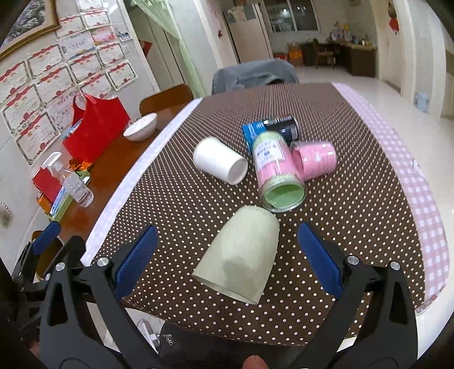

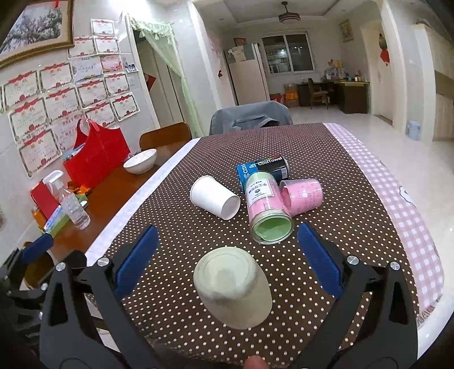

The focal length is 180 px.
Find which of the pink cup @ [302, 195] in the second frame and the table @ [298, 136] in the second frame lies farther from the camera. It would be the table.
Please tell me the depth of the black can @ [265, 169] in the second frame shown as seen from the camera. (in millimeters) The black can @ [265, 169] in the second frame shown sits about 364 mm away.
